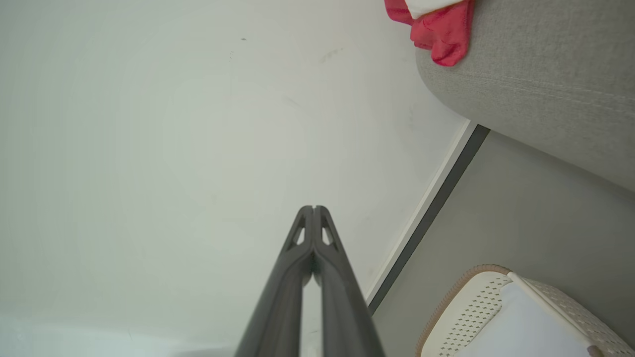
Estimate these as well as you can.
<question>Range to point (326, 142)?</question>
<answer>56.7 centimetres</answer>
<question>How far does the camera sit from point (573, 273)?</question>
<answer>37.4 centimetres</answer>
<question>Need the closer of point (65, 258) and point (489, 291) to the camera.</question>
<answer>Point (489, 291)</answer>
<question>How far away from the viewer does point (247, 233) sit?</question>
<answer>67.2 centimetres</answer>
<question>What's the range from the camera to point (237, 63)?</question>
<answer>47.1 centimetres</answer>
